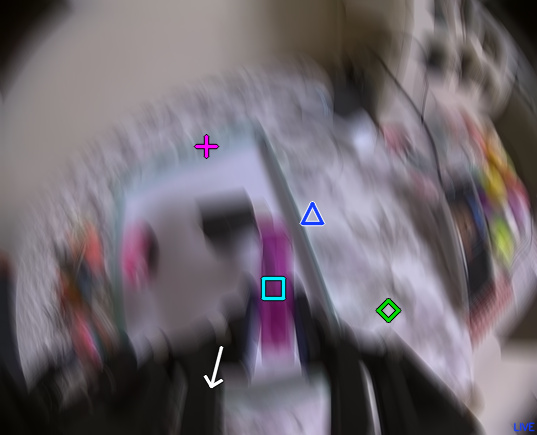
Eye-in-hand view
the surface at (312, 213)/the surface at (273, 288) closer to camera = The surface at (273, 288).
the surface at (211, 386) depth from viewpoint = 4.6 cm.
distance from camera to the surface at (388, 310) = 17.7 cm.
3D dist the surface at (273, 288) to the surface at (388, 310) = 14.0 cm.
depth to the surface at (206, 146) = 24.7 cm.
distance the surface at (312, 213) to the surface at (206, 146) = 16.4 cm.
